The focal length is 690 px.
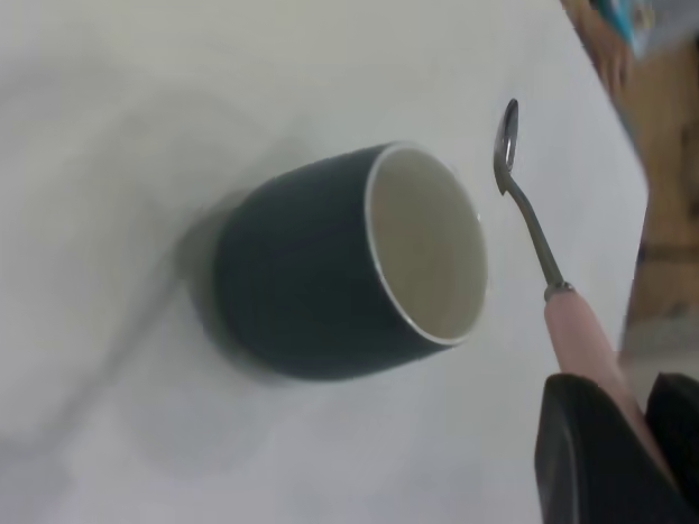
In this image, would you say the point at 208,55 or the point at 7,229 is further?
the point at 208,55

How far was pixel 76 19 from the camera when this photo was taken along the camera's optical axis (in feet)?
0.944

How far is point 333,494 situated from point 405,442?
6.2 cm

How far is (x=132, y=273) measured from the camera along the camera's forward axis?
0.275 m

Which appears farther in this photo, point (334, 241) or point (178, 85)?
point (178, 85)

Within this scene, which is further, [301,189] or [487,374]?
[487,374]

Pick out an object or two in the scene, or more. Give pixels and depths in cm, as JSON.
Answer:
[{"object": "grey cup", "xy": [313, 268], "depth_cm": 25.5}]

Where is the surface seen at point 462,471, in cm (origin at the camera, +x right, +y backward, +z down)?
(6.7, -41.0, 12.5)

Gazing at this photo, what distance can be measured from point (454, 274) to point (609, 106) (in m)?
0.576

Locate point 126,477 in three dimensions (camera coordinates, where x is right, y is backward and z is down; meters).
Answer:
(-0.082, -0.253, 0.079)

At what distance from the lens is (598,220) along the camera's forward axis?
0.673m

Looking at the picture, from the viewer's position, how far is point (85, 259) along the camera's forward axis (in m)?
0.262

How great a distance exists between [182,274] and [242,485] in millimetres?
93

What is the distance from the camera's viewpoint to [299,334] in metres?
0.270

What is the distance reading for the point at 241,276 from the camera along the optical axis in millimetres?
278

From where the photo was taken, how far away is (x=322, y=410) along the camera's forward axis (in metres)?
0.333

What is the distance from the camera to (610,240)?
684 millimetres

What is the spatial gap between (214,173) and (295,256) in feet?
0.271
